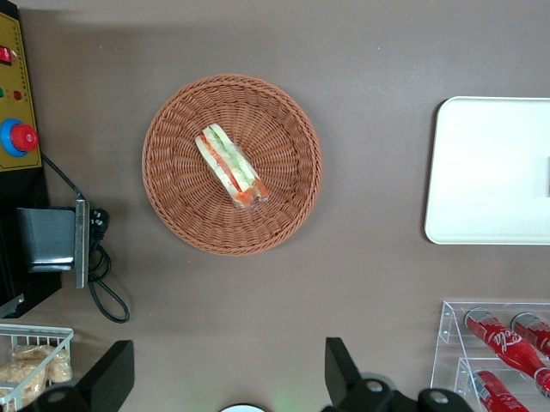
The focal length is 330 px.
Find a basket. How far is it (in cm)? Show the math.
Position in the image: (177, 207)
Edge pixels: (142, 165), (322, 165)
Size in the image = 322 - 142 = 180 px
Real size: about 29.2 cm
Distance from the camera = focal length * real size / size in the image = 330 * 29.2 / 180 = 53.5 cm
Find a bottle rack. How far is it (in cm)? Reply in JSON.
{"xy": [454, 348], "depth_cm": 67.7}
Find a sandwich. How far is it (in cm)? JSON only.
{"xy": [231, 165], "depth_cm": 49.5}
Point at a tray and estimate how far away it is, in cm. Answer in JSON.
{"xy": [489, 172], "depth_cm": 60.0}
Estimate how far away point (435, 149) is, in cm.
58.9
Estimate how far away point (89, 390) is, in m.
0.107
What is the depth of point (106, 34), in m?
0.546
